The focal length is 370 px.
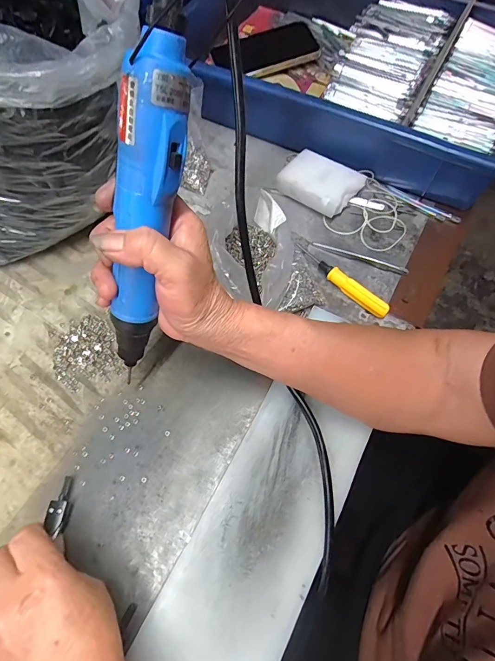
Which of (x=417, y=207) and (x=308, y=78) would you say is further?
(x=308, y=78)

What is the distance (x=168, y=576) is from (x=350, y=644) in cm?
21.0

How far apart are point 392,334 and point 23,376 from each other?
32.7 centimetres

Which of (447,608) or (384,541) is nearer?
(447,608)

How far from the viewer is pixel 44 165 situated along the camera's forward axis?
285 millimetres

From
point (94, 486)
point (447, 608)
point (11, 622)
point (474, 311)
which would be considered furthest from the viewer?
point (474, 311)

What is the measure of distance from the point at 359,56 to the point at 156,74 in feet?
1.224

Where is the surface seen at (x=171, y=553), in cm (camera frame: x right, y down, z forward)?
(-5.9, 17.1, 28.5)

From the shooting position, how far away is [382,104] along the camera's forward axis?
43.5 centimetres

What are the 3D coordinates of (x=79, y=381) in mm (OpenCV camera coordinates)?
(-155, 47, 342)

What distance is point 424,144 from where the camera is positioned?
1.187 feet

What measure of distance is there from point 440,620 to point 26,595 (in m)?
0.260

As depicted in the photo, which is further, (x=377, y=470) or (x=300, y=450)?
(x=377, y=470)

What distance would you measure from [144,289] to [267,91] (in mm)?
279

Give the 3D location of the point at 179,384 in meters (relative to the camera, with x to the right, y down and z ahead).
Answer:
(-0.063, 0.050, 0.342)

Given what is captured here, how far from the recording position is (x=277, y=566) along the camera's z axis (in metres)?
0.275

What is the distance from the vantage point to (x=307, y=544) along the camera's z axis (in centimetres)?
28.1

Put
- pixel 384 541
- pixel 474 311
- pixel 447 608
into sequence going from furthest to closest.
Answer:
pixel 474 311 > pixel 384 541 > pixel 447 608

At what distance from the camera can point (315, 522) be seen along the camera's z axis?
0.287m

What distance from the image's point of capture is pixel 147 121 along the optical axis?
0.189 metres

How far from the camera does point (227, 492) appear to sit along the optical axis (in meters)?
0.295

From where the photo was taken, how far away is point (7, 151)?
0.869 feet

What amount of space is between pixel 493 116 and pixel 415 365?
320 millimetres
